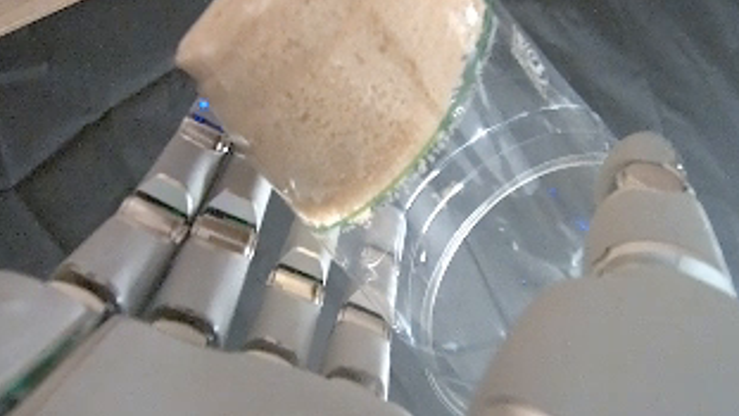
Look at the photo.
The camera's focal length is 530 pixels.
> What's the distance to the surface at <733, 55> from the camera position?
941 millimeters.
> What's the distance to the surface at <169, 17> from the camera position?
515 millimeters.
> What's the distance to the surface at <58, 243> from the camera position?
474 millimeters.
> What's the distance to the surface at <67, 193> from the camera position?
476 millimeters.
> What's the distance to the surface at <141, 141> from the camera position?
506 millimeters.
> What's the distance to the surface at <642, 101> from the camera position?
839 millimeters.
